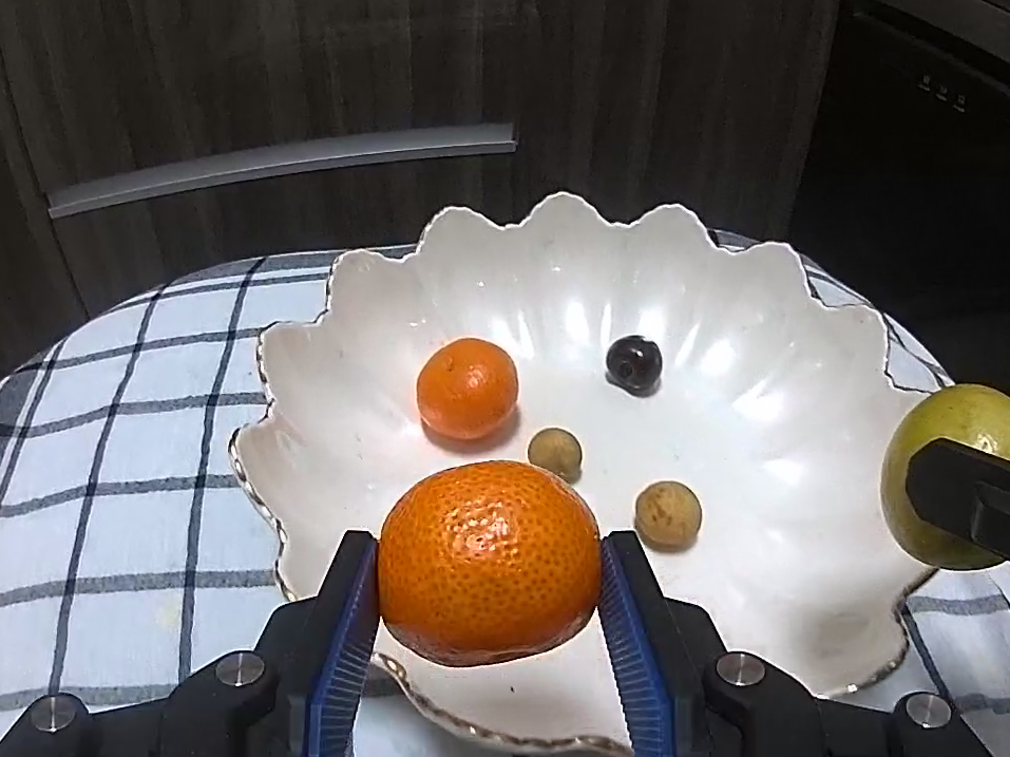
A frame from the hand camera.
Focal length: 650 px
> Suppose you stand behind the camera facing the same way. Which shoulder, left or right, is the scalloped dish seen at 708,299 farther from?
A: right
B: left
B: left
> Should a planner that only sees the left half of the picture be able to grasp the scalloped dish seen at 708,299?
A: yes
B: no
B: no
